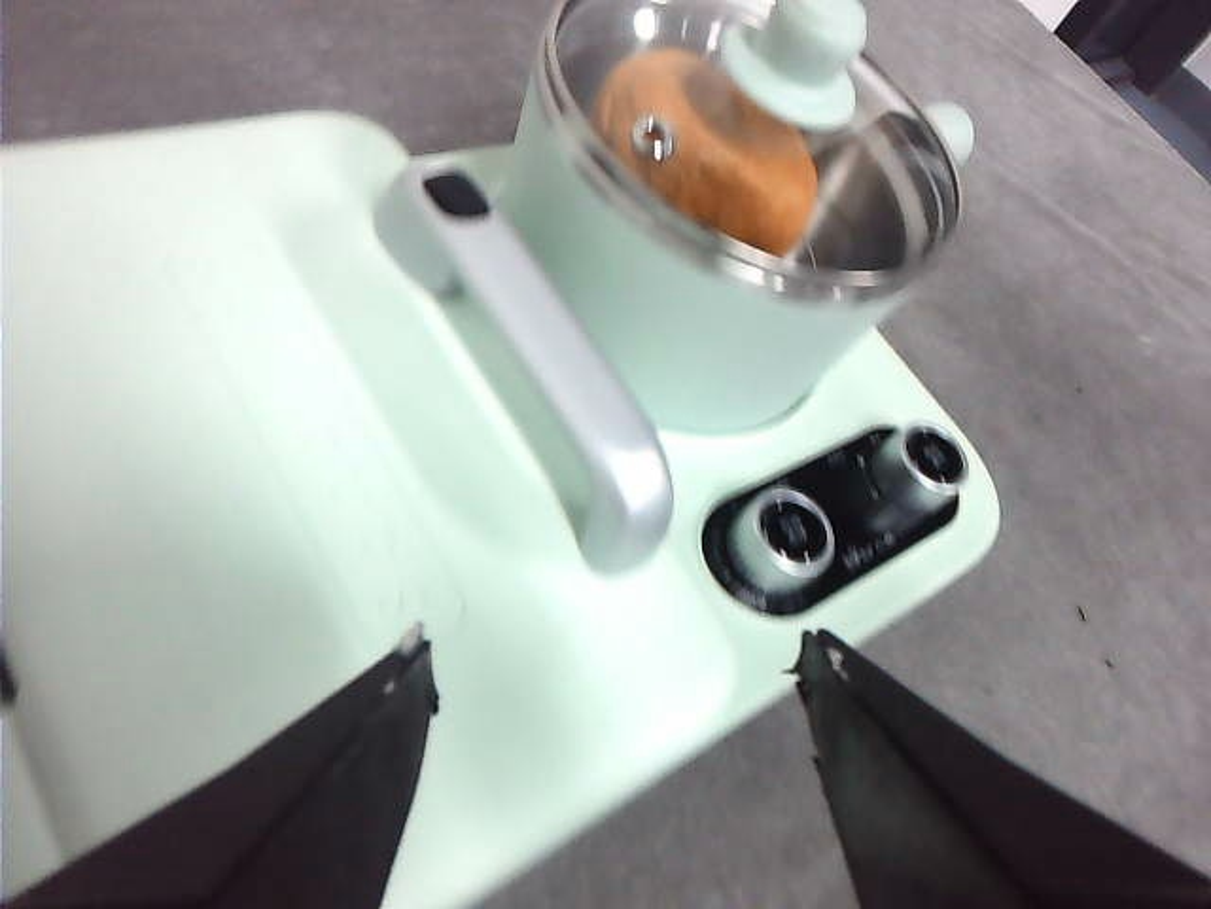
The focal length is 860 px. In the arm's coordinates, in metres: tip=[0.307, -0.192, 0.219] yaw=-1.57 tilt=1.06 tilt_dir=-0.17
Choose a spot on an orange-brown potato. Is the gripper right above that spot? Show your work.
Orange-brown potato: at (704, 154)
Spot straight below the gripper: (491, 854)
Gap right in the image ≈ 0.042 m
Gap up in the image ≈ 0.212 m
Image right, in the arm's axes = (cos(yaw), sin(yaw)) = (cos(-1.57), sin(-1.57)) = (0.001, -1.000)
Image up, in the arm's axes = (-sin(yaw), cos(yaw)) = (1.000, 0.001)
Move = gap right · image right + gap up · image up = 0.042 · (0.001, -1.000) + 0.212 · (1.000, 0.001) = (0.212, -0.042) m
Goal = tip + move = (0.307, -0.192) + (0.212, -0.042) = (0.519, -0.234) m
Length of the move = √(0.212² + (-0.042)²) = 0.216 m
Lined up (within 0.02 m)? 0.216 ≥ 0.02, so no
